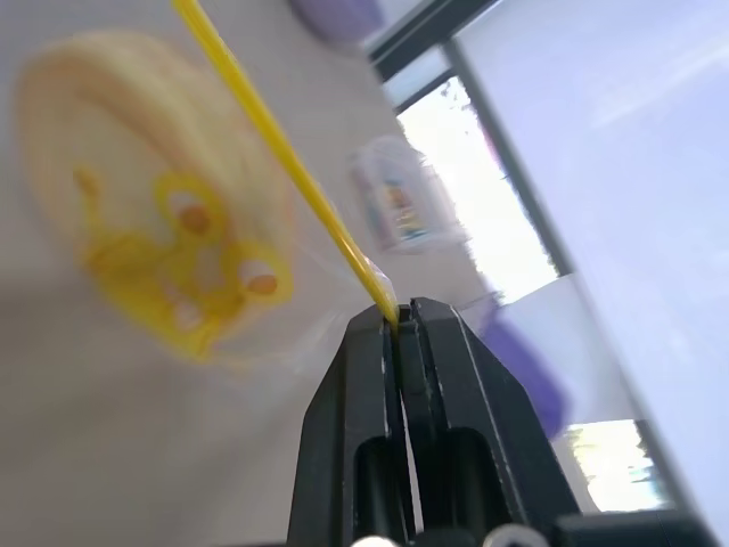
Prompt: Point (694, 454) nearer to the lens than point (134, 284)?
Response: No

